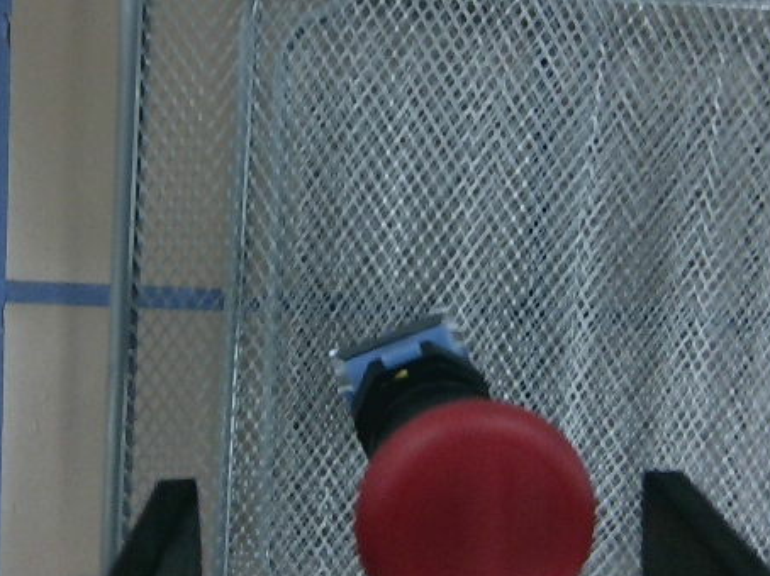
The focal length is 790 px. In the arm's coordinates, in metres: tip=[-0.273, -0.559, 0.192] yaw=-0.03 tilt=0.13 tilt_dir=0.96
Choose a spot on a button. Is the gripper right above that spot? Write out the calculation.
Button: at (479, 505)
Going straight down, the gripper lands at: (416, 498)
Error right in the image ≈ 0.005 m
Error up in the image ≈ 0.013 m
Image right, in the arm's axes = (cos(yaw), sin(yaw)) = (cos(-0.03), sin(-0.03)) = (1.000, -0.030)
Image up, in the arm's axes = (-sin(yaw), cos(yaw)) = (0.030, 1.000)
Move = error right × image right + error up × image up = 0.005 × (1.000, -0.030) + 0.013 × (0.030, 1.000) = (0.005, 0.013) m
New position = tip + move = (-0.273, -0.559) + (0.005, 0.013) = (-0.268, -0.546) m
Distance to move = √(0.005² + 0.013²) = 0.014 m
Lined up (within 0.02 m)? 0.014 < 0.02, so yes
